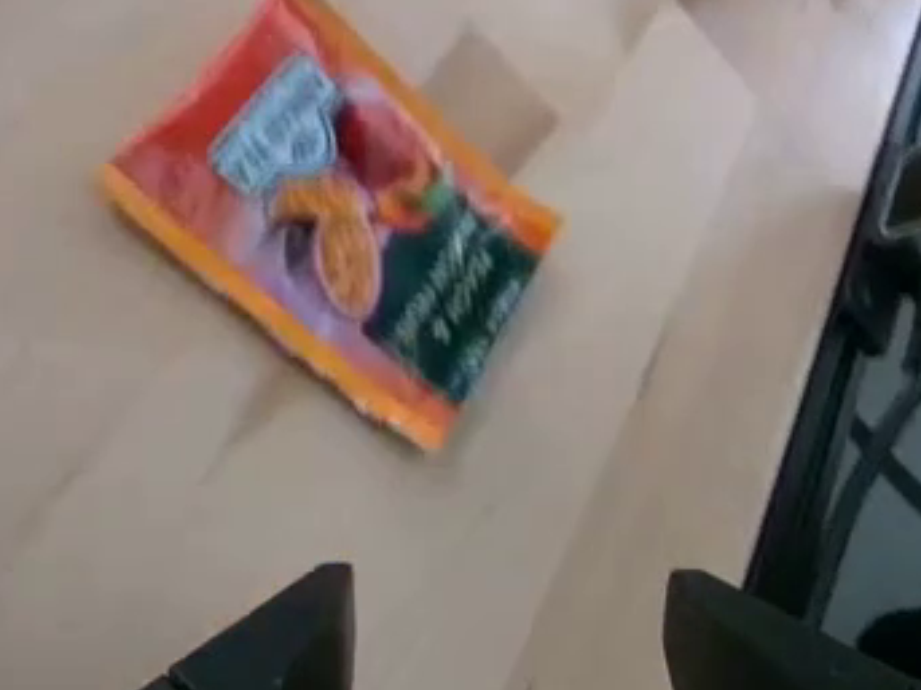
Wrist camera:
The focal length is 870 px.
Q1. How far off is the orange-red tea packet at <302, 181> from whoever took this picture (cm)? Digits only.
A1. 16

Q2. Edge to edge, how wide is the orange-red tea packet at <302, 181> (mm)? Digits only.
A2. 73

